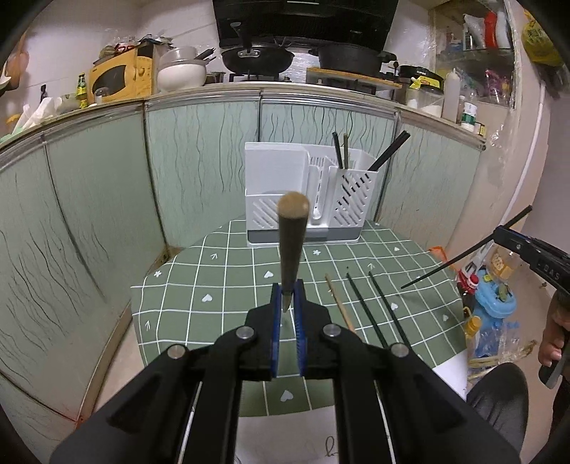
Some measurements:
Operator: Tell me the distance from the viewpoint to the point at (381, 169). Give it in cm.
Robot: roughly 68.2 centimeters
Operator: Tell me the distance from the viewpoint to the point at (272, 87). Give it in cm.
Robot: roughly 57.3 centimeters
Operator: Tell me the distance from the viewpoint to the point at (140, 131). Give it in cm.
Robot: roughly 61.7 centimeters
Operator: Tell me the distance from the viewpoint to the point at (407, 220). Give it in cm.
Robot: roughly 77.6 centimeters
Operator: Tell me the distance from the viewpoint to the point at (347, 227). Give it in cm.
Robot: roughly 43.3 centimeters
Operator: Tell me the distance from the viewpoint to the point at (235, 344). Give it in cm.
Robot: roughly 7.2 centimeters
